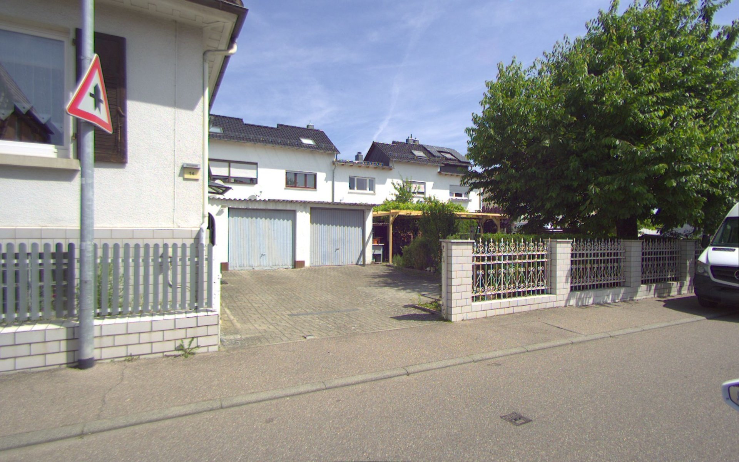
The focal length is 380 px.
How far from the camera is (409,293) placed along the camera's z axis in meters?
9.19

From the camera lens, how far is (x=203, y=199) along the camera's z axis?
229 inches

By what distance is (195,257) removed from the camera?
5.52 metres

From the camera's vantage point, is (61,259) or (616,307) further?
(616,307)

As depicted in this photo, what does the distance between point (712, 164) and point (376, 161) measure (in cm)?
2434

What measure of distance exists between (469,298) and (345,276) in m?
5.88

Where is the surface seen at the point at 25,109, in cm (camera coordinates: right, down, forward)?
(-453, -156, 495)

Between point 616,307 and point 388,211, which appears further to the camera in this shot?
point 388,211

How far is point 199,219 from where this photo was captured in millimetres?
5807

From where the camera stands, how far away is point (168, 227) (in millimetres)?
5580

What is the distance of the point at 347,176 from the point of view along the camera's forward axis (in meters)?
30.8

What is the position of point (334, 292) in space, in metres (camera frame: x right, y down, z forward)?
(-0.95, 1.41, 9.50)

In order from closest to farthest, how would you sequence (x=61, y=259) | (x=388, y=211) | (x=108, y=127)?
(x=61, y=259) < (x=108, y=127) < (x=388, y=211)

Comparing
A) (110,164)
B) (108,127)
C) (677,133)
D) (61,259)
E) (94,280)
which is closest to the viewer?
(61,259)

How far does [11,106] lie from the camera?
189 inches

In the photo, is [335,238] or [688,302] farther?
[335,238]

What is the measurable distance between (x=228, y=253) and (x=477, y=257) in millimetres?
9157

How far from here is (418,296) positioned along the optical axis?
8881mm

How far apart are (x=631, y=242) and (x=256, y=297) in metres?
9.33

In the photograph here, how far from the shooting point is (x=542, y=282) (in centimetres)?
819

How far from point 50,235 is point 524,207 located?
41.0 ft

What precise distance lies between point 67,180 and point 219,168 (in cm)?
2241

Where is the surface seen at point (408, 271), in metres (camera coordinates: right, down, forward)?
(1.26, 1.28, 13.33)
